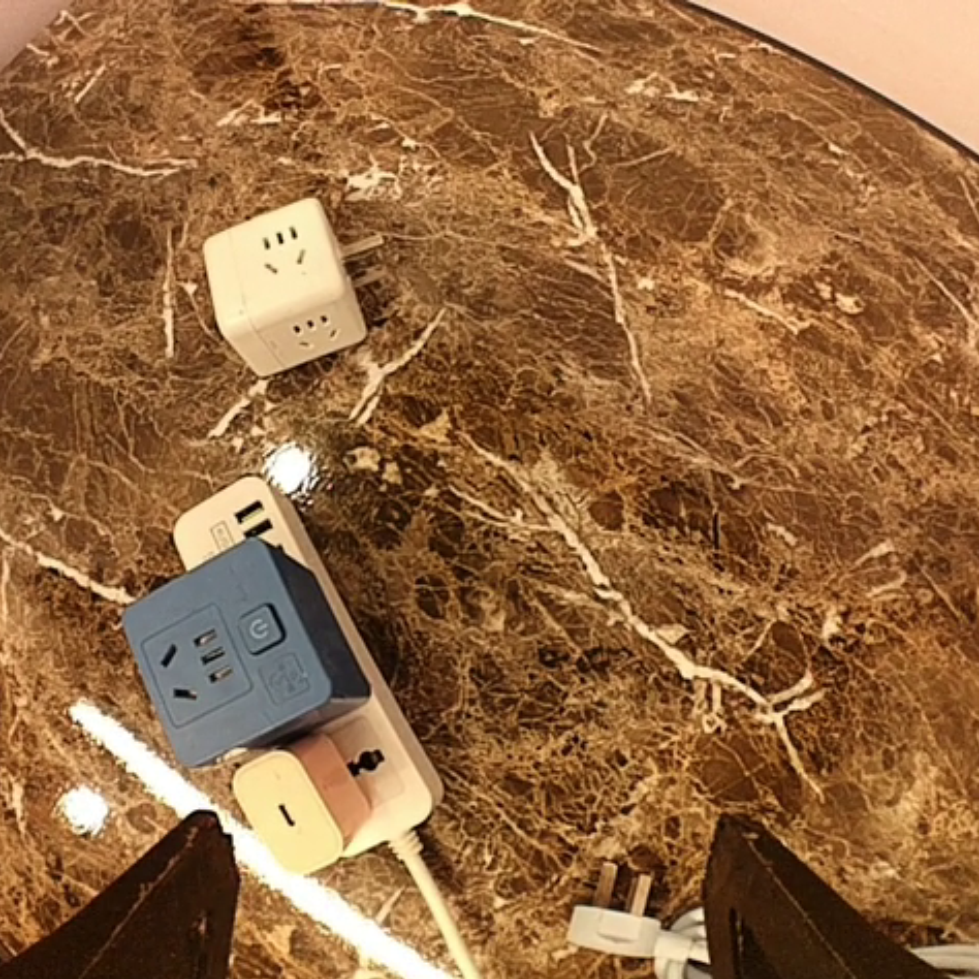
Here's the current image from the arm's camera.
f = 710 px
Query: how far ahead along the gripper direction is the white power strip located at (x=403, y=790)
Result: 11.8 cm
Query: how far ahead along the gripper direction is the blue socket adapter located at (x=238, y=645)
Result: 10.7 cm
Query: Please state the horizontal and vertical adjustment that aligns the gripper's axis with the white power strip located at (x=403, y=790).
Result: left 2.6 cm / down 12.2 cm
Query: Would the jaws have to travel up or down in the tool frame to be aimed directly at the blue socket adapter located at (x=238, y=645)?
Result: down
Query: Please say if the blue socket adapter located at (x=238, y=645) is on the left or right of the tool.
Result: left
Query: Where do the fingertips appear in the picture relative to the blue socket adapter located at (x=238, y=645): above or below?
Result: below
